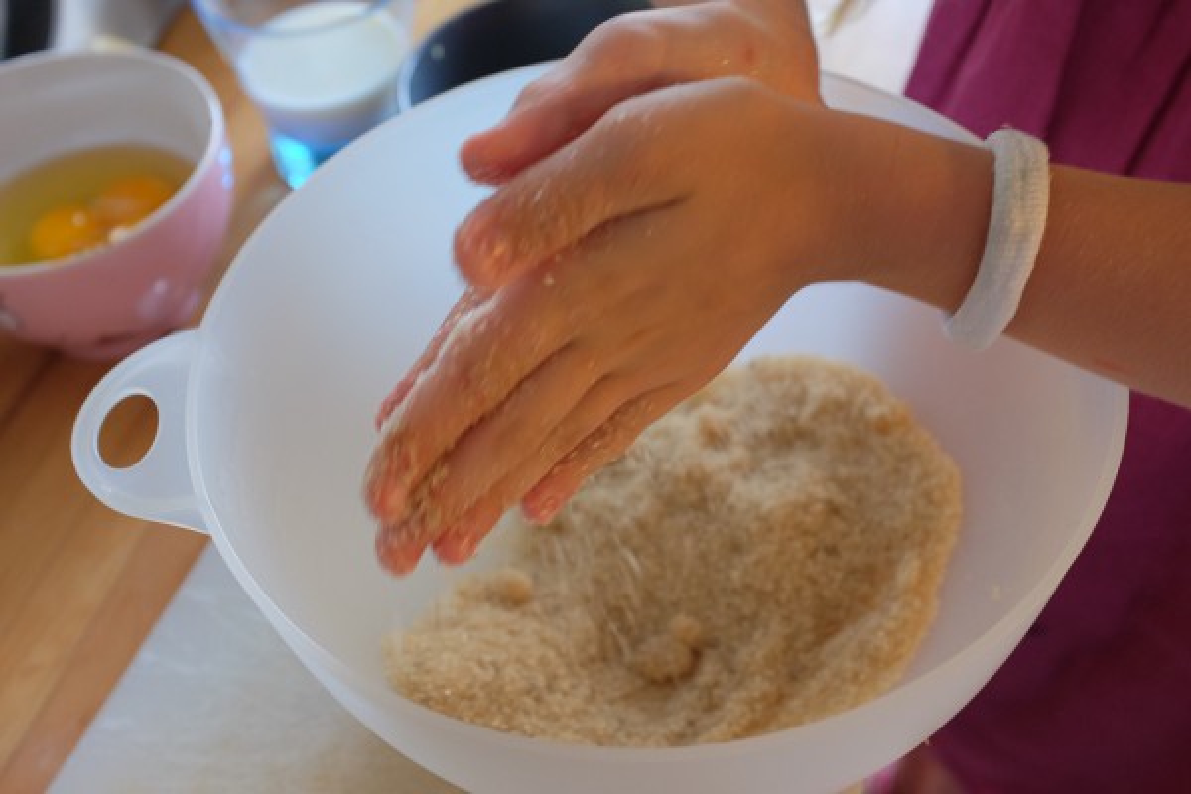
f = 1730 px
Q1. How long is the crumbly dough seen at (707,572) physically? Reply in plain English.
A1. Taking its longest dimension, the crumbly dough seen at (707,572) measures about 189 millimetres.

